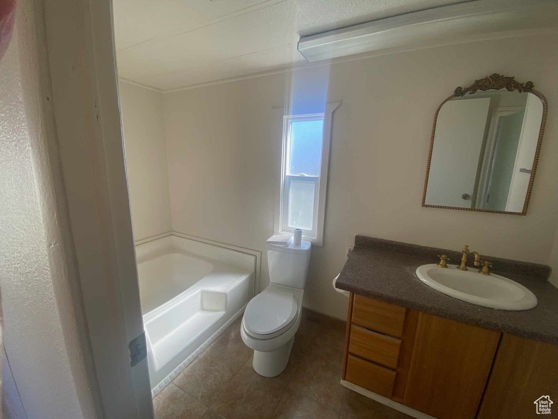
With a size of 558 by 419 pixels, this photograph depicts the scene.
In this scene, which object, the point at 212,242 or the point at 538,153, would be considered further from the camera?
the point at 212,242

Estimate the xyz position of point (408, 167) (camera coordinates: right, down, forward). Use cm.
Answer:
(90, -29, 150)

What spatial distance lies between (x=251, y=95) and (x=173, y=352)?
82.8 inches

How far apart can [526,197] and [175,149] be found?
2950 millimetres

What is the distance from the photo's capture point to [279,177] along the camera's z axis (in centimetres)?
195

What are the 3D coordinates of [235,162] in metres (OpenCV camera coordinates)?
(-0.43, -0.46, 2.12)

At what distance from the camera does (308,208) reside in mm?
1941

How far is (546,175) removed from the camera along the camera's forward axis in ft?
3.98

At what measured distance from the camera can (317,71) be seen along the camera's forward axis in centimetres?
167

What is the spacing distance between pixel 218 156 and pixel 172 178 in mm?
771

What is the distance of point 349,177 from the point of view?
1685mm

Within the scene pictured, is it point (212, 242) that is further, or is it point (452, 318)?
point (212, 242)

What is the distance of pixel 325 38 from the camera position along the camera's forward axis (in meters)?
1.28

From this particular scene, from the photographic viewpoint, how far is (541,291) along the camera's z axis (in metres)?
1.17

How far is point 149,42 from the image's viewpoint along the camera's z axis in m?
1.45

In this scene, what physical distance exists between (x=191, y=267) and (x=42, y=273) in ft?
6.94

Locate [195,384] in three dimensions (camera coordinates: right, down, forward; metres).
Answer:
(-0.55, 1.15, 1.43)

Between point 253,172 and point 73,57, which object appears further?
point 253,172

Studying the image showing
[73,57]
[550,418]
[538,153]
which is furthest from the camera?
[538,153]

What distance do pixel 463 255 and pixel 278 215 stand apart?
4.39 feet

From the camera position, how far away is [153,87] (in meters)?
2.31

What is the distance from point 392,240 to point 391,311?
0.61 metres

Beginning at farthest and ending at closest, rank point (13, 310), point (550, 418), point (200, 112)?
1. point (200, 112)
2. point (550, 418)
3. point (13, 310)
